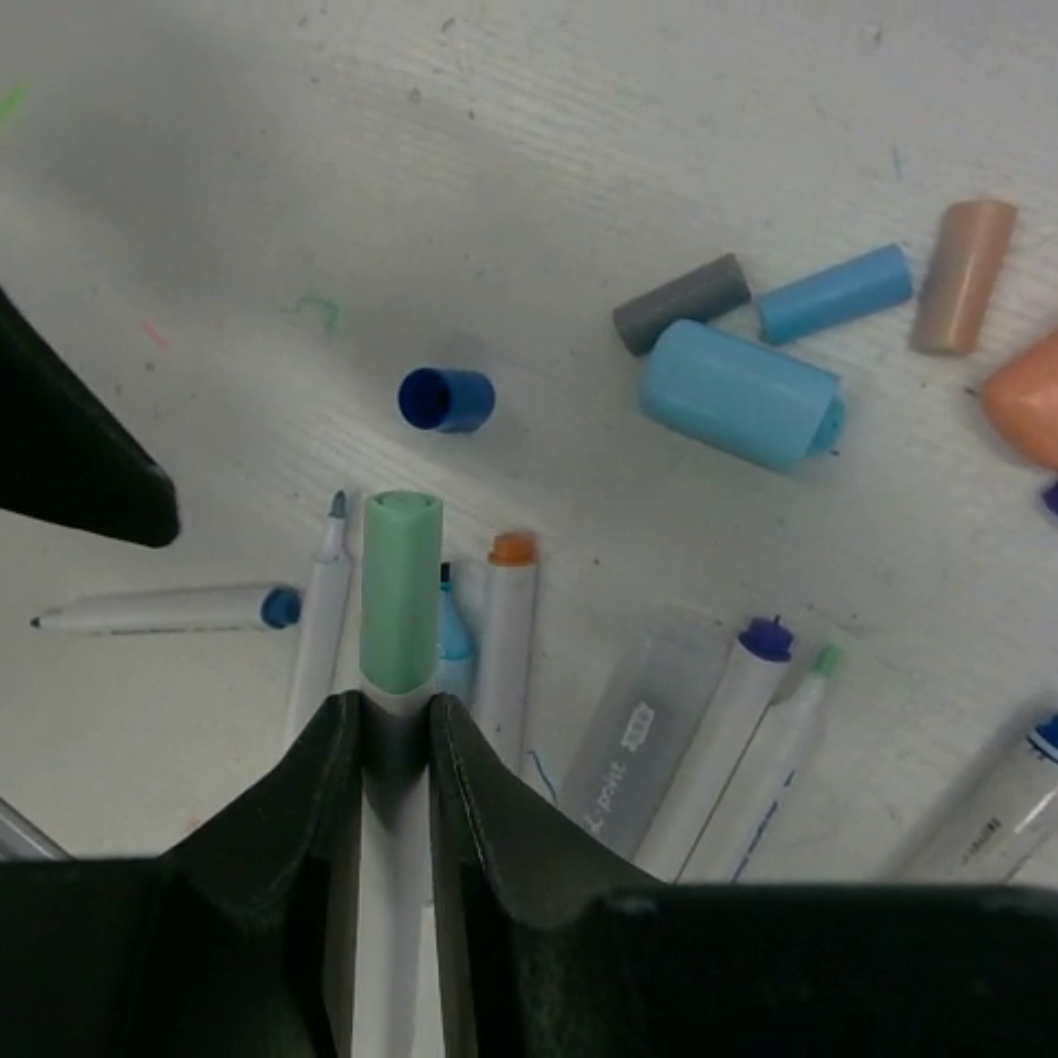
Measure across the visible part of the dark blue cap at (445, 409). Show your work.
True span ≈ 1.5 cm
Edge pixels: (443, 431), (449, 370)
Span in pixels = √((449 - 443)² + (431 - 370)²) = 61 px
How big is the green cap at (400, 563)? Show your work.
True span ≈ 3.1 cm
Edge pixels: (395, 693), (404, 493)
Span in pixels = √((404 - 395)² + (693 - 493)²) = 200 px
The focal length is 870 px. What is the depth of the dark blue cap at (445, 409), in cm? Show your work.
Depth = focal length · true span / span in pixels = 870 · 1.5 / 61 = 21.4 cm
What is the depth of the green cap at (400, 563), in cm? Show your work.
Depth = focal length · true span / span in pixels = 870 · 3.1 / 200 = 13.5 cm
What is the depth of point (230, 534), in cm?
27.6
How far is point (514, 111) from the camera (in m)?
0.219
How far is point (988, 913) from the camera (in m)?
0.032
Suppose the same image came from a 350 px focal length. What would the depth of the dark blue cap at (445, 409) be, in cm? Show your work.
Depth = focal length · true span / span in pixels = 350 · 1.5 / 61 = 8.6 cm
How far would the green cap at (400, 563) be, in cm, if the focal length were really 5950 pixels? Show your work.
Depth = focal length · true span / span in pixels = 5950 · 3.1 / 200 = 92.2 cm
